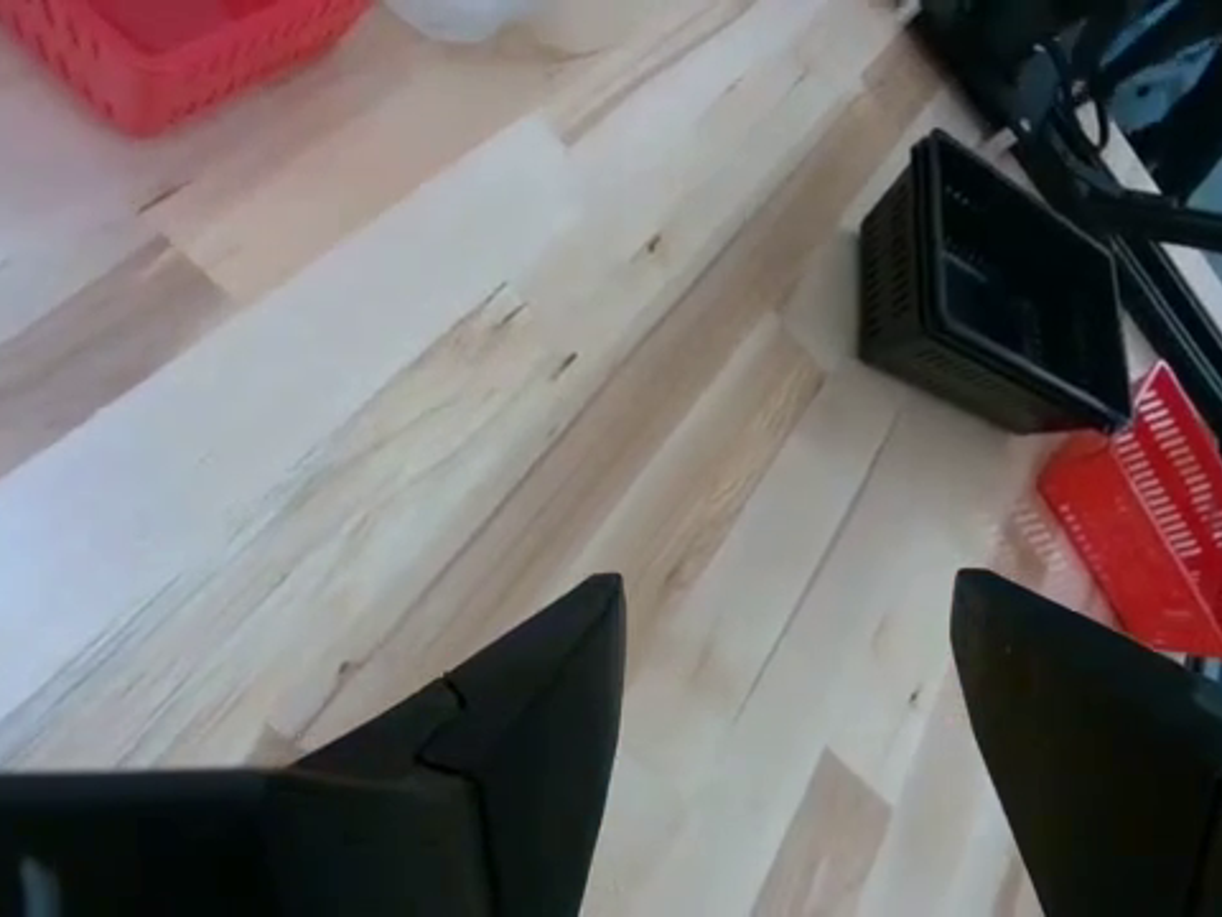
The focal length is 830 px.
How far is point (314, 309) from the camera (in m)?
0.268
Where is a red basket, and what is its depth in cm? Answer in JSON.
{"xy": [1172, 480], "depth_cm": 53.9}
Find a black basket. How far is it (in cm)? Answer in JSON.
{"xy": [991, 284], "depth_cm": 50.2}
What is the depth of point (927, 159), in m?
0.417
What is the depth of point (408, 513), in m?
0.268
